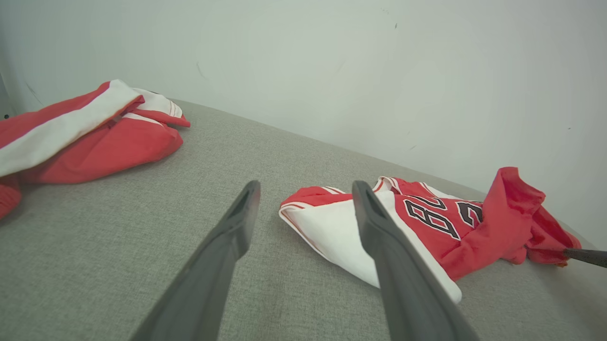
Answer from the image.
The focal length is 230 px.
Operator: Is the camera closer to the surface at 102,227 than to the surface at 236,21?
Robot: Yes
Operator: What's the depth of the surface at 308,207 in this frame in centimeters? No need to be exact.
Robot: 20 cm
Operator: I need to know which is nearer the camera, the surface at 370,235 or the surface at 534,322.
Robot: The surface at 370,235
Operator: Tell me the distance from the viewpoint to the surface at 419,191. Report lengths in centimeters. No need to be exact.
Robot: 34 cm
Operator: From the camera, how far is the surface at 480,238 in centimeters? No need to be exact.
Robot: 24 cm
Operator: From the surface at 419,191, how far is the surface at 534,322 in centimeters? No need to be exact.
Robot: 18 cm
